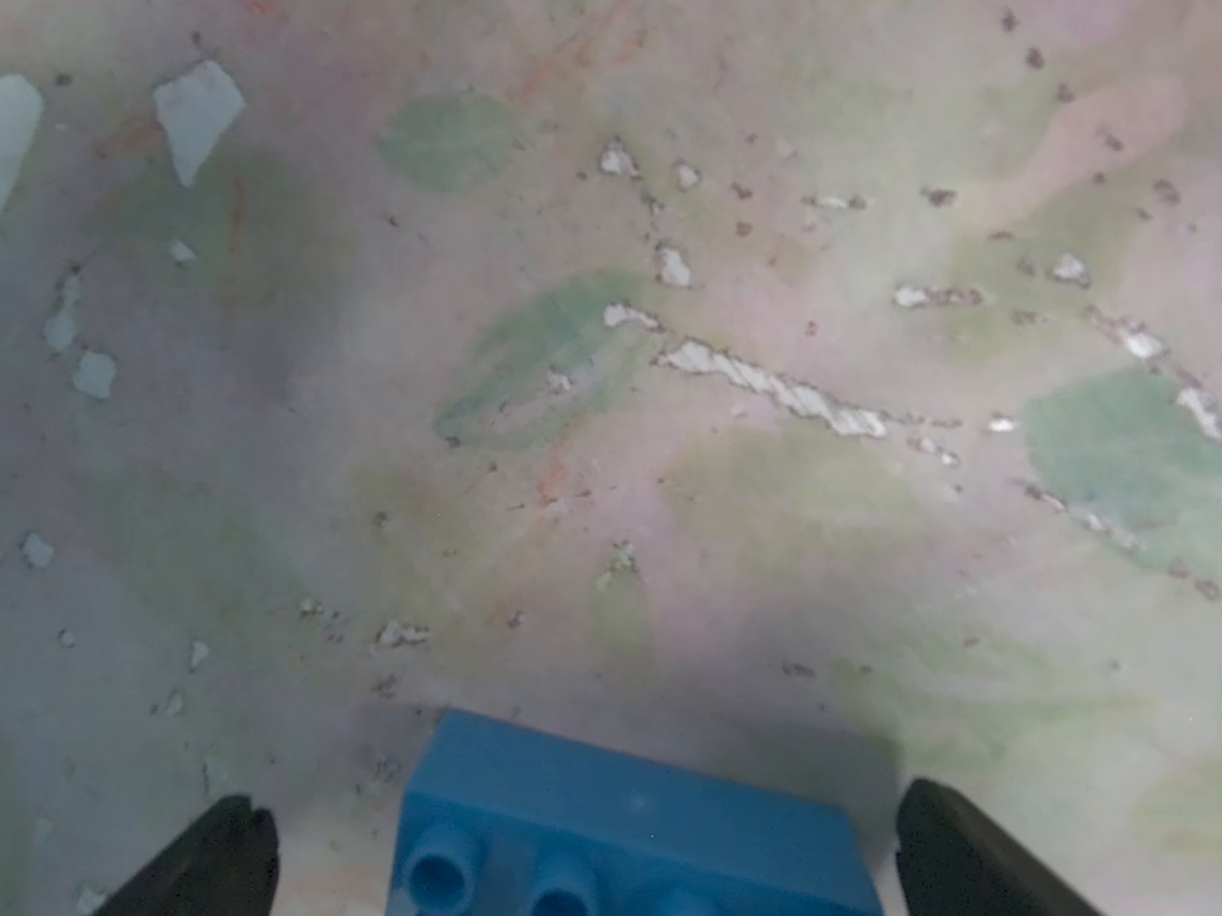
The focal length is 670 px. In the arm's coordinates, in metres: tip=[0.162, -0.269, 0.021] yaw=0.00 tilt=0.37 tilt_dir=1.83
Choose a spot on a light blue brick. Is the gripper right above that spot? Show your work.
Light blue brick: at (633, 860)
Spot straight below the gripper: (584, 801)
Offset right in the image ≈ 0.007 m
Offset up in the image ≈ 0.000 m
Image right, in the arm's axes = (cos(yaw), sin(yaw)) = (cos(0.00), sin(0.00)) = (1.000, 0.000)
Image up, in the arm's axes = (-sin(yaw), cos(yaw)) = (0.000, 1.000)
Move = offset right * image right + offset up * image up = 0.007 * (1.000, 0.000) + 0.000 * (0.000, 1.000) = (0.007, 0.000) m
New position = tip + move = (0.162, -0.269) + (0.007, 0.000) = (0.169, -0.269) m
Distance to move = sqrt(0.007^2 + 0.000^2) = 0.007 m
Lined up (within 0.02 m)? 0.007 < 0.02, so yes
